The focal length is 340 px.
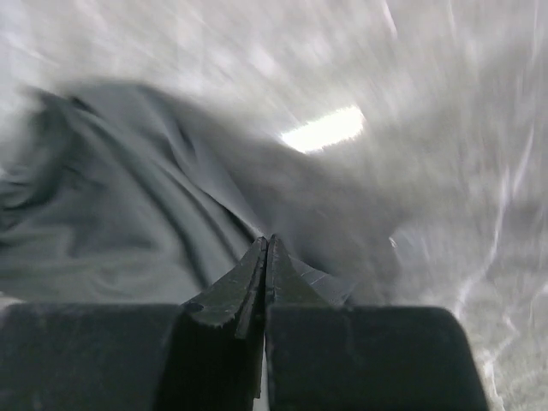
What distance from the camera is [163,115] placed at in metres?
0.284

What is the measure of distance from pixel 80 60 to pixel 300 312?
39.0cm

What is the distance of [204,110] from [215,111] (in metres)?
0.011

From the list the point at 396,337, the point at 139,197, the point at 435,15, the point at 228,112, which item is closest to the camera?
the point at 396,337

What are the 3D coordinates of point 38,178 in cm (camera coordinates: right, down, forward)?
(-24.4, -2.6, 33.6)

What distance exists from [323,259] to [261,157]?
8.7 cm

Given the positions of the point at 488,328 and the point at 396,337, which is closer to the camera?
the point at 396,337

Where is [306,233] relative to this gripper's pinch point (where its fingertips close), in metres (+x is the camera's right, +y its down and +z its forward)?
(0.023, 0.003, 0.094)

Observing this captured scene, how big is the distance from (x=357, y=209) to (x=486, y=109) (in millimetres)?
92

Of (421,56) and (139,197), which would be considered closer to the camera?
(421,56)

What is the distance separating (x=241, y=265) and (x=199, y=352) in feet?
0.215

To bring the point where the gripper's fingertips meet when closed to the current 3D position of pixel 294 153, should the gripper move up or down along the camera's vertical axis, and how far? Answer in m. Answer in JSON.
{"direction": "up", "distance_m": 0.054}

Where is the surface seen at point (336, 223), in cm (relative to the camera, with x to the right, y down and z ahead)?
(3.8, 1.4, 23.1)

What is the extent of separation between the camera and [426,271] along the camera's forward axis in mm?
207

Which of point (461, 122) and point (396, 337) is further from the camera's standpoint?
point (461, 122)

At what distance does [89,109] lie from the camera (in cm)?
31.8

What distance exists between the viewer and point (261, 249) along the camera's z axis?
0.126 metres

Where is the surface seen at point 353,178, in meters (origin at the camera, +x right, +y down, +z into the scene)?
(0.047, -0.017, 0.219)

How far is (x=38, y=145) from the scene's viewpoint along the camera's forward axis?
336 mm

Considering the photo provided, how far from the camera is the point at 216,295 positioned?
0.084 m

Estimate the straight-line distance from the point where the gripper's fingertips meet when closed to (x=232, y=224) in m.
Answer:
0.126

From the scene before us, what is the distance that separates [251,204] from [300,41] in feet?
0.395

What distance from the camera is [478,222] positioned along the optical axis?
0.189m

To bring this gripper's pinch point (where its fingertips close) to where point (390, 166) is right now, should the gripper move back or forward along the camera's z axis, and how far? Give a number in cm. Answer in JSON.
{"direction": "forward", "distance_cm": 5.8}

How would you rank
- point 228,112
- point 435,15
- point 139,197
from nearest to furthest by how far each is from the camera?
point 435,15, point 228,112, point 139,197

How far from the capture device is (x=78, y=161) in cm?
32.8

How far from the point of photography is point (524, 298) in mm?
185
